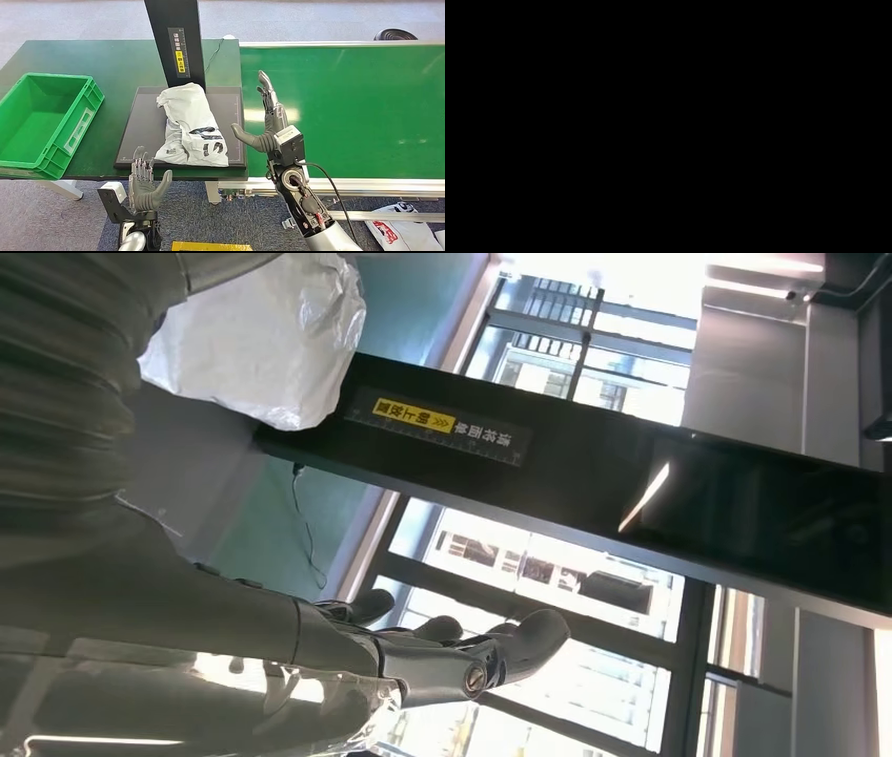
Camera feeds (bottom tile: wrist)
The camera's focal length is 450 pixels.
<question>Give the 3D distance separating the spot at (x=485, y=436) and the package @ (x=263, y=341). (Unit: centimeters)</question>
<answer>22.4 cm.</answer>
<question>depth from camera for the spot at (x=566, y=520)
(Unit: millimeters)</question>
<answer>436 mm.</answer>
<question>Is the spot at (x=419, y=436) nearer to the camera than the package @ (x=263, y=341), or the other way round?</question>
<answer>The package @ (x=263, y=341).</answer>
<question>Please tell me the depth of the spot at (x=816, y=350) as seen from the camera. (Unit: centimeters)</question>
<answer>296.2 cm.</answer>
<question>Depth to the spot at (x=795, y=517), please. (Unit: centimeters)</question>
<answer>41.1 cm.</answer>
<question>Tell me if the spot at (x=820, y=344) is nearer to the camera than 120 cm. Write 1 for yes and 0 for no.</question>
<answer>0</answer>
